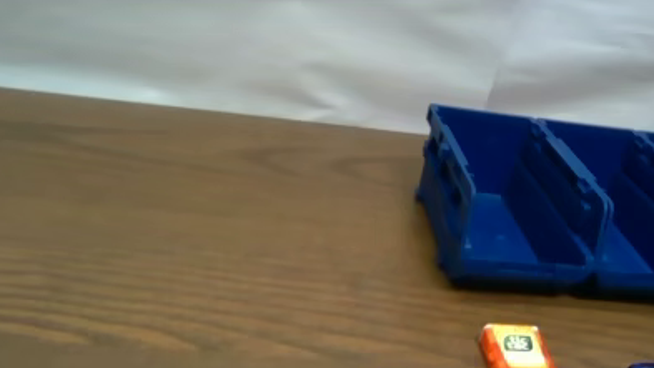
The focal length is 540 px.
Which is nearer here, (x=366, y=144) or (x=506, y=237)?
(x=506, y=237)

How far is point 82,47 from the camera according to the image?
0.579m

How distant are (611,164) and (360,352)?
32.7 cm

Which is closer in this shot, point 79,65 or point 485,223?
point 485,223

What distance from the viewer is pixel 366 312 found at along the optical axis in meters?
0.354

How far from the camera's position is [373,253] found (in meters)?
0.412

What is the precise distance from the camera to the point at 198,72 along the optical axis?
0.591 meters

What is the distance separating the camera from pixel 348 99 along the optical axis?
0.605 m

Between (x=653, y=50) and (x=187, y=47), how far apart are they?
1.624ft

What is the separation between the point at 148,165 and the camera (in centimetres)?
48.8

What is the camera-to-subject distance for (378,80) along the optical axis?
593 mm

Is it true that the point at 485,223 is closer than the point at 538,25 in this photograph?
Yes

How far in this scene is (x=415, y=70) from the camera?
58.7cm

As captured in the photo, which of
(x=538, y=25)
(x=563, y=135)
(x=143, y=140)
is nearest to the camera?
(x=563, y=135)

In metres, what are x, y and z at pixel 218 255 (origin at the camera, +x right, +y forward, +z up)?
(-0.077, 0.387, -0.052)

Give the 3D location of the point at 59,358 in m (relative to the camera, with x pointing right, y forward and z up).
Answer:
(-0.147, 0.292, -0.096)

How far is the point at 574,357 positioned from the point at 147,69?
0.492 metres

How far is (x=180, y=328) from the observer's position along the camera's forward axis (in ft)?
1.055

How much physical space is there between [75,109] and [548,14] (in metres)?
0.496

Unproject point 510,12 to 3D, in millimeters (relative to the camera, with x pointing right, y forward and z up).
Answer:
(186, 555, 173)

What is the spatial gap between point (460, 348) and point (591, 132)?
267mm

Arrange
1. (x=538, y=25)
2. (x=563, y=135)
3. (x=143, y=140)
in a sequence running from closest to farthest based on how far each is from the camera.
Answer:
1. (x=563, y=135)
2. (x=143, y=140)
3. (x=538, y=25)

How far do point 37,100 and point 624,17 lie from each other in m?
0.615
